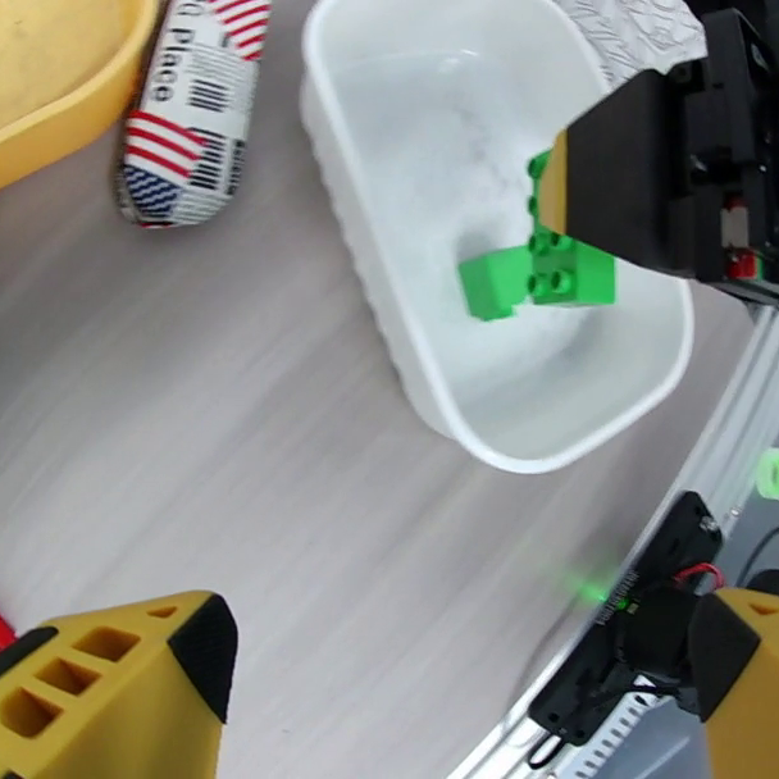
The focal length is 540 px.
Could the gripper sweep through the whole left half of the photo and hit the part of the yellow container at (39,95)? yes
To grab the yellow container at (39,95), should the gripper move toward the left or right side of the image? left
